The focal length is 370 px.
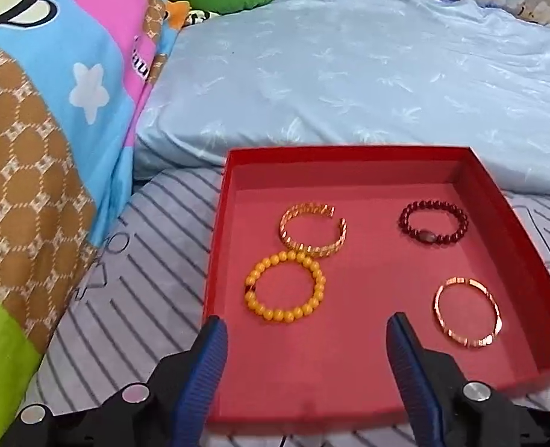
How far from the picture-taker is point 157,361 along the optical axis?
9.41 inches

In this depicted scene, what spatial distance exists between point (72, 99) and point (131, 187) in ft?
0.426

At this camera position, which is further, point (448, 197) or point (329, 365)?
point (448, 197)

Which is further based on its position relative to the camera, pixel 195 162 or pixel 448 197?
pixel 195 162

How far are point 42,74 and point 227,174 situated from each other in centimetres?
19.4

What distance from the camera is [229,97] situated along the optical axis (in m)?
0.429

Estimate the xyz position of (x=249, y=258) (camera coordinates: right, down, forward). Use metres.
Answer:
(-0.021, 0.028, 0.303)

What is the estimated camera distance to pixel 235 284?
284 millimetres

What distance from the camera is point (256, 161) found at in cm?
34.2

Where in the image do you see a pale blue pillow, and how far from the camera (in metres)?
(425, 85), 0.458 metres

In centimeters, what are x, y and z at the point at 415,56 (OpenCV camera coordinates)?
(23.0, -28.1, 54.3)

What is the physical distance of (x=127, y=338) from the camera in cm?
25.2

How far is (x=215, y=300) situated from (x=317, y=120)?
0.228 m

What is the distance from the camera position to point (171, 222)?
1.118 ft

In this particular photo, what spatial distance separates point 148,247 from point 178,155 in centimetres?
12.6

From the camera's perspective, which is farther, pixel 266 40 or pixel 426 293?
pixel 266 40

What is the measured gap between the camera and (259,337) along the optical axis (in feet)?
0.821

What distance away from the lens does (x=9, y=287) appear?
0.718 feet
